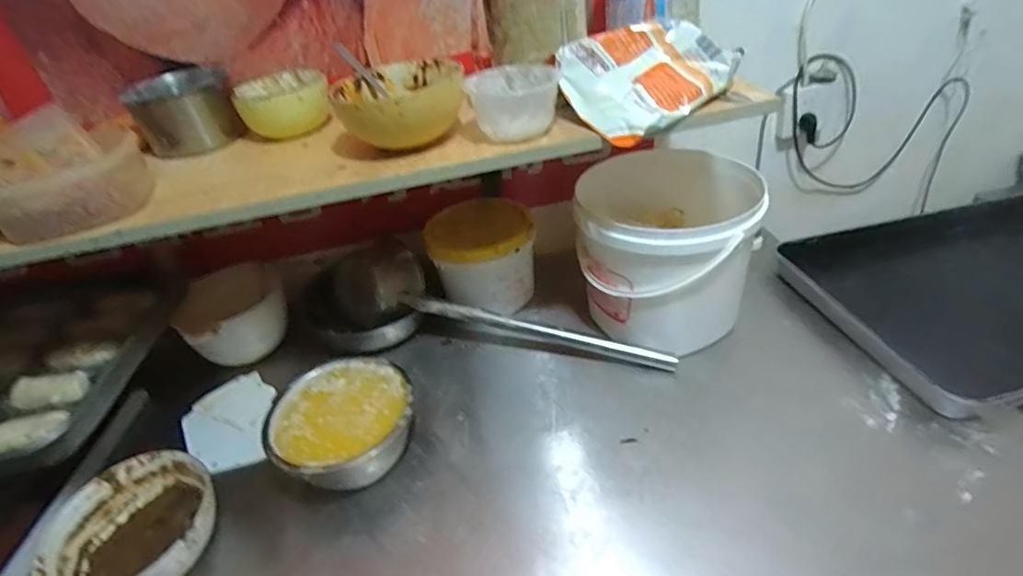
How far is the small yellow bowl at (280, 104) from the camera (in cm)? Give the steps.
Edges: (233, 104), (330, 104)
Actual span ≈ 13.8 cm
Span in the image = 330 − 233 = 97 px
Focal length ≈ 540 px
Depth = focal length × actual span ÷ span in the image = 540 × 13.8 ÷ 97 = 76.8 cm
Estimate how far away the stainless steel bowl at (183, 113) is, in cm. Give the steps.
Edges: (133, 119), (230, 83)
Actual span ≈ 15.3 cm
Span in the image = √((230 − 133)² + (119 − 83)²) = 103 px
Depth = focal length × actual span ÷ span in the image = 540 × 15.3 ÷ 103 = 80.2 cm
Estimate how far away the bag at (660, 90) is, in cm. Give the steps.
Edges: (556, 61), (741, 61)
Actual span ≈ 22.4 cm
Span in the image = 741 − 556 = 185 px
Depth = focal length × actual span ÷ span in the image = 540 × 22.4 ÷ 185 = 65.4 cm
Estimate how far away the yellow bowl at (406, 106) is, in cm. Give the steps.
Edges: (334, 114), (464, 97)
Actual span ≈ 16.0 cm
Span in the image = √((464 − 334)² + (114 − 97)²) = 131 px
Depth = focal length × actual span ÷ span in the image = 540 × 16.0 ÷ 131 = 66.0 cm
